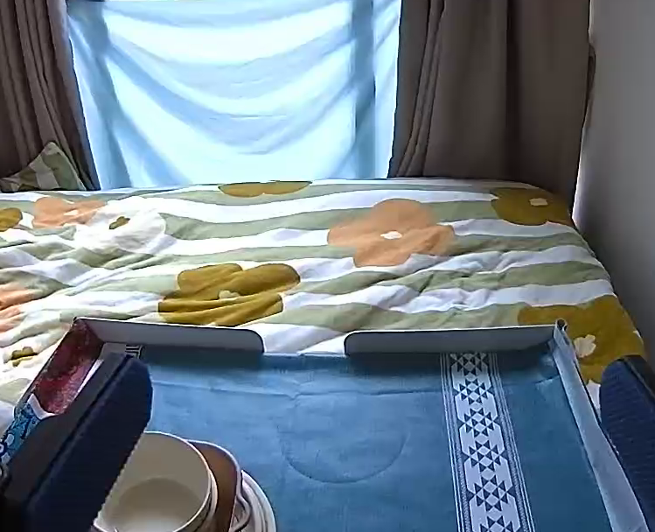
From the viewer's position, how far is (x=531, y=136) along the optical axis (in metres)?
1.488

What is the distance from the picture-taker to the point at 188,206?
142.0 centimetres

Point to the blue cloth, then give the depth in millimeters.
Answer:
[371, 501], 481 millimeters

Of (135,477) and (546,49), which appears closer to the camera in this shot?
(135,477)

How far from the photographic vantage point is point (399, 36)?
1394 millimetres

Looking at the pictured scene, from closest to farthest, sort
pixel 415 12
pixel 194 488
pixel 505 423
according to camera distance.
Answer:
pixel 194 488
pixel 505 423
pixel 415 12

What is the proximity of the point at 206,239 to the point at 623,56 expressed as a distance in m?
1.132

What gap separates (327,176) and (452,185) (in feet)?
1.640

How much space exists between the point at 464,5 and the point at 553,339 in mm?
1075

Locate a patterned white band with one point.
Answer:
(498, 521)

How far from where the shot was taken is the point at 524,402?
57.0cm

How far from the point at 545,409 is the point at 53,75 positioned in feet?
5.885

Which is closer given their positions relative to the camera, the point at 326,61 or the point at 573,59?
the point at 573,59

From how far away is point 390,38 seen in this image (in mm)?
1583

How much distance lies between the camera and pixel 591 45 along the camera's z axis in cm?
127.3

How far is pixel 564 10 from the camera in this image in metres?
1.257

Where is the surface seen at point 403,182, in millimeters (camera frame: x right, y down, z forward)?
(215, -235, 1498)

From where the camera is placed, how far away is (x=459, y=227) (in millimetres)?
1265

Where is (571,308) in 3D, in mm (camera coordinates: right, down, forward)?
(472, 91, 971)
